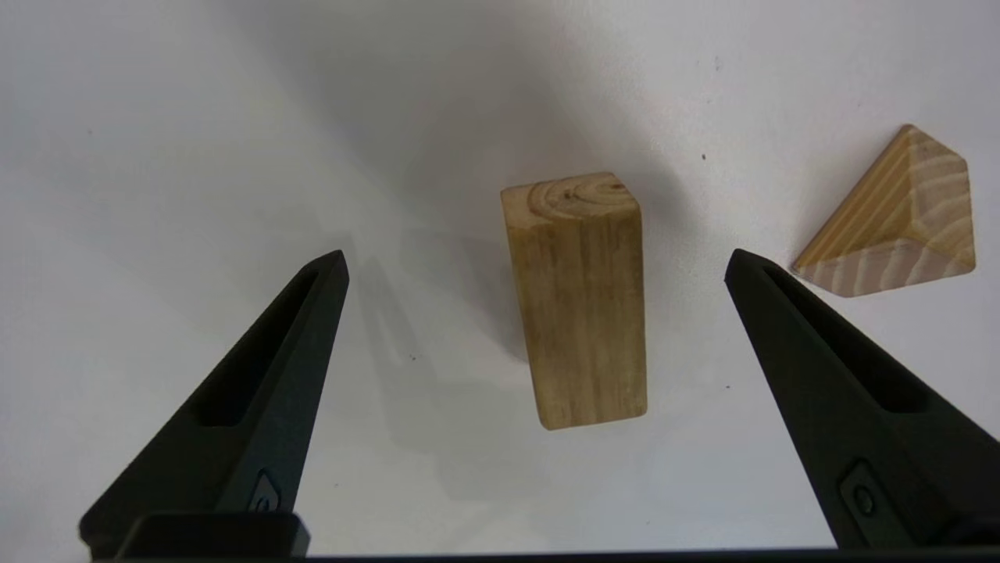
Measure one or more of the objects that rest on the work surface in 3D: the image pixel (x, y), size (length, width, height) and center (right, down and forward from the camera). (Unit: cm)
rectangular wooden block: [575, 244]; [6.2, 3.1, 3.0]; [2.0, 0.5, 13.7] cm

